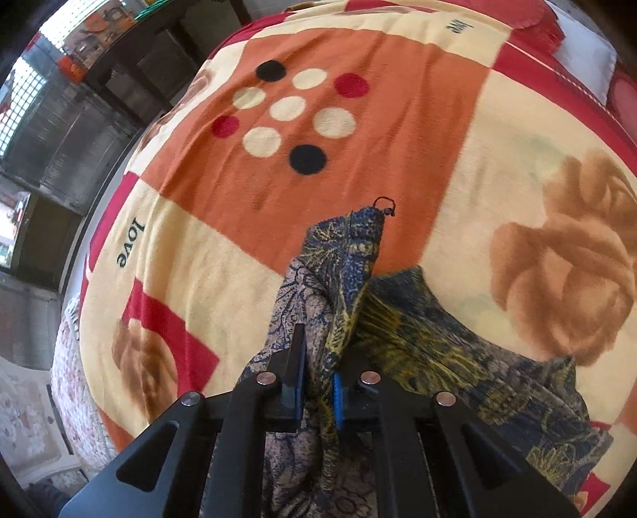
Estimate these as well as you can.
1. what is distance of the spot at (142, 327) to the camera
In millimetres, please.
Somewhere near 174 millimetres.
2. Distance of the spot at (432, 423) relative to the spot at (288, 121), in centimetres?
22.6 centimetres or so.
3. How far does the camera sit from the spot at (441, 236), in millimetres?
Around 144 millimetres.
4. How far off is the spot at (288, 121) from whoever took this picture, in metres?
Approximately 0.186 metres.
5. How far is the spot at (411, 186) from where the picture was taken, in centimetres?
The spot at (411, 186) sits about 15.4 centimetres away.
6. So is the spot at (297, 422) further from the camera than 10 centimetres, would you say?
No.
